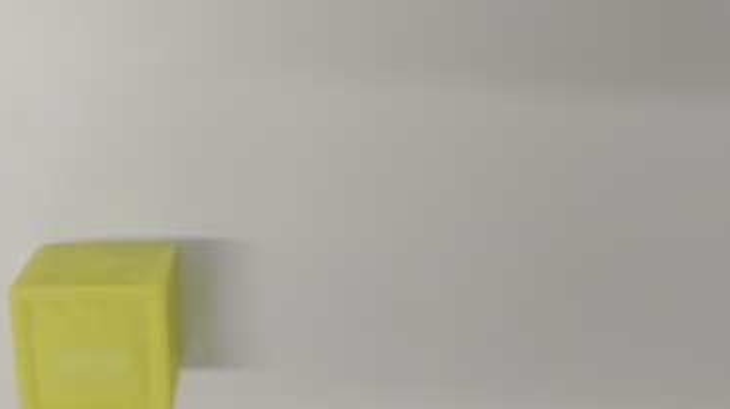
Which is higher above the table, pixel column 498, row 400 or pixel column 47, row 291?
pixel column 47, row 291
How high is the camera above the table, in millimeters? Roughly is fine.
383
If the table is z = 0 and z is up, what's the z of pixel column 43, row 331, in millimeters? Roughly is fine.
54
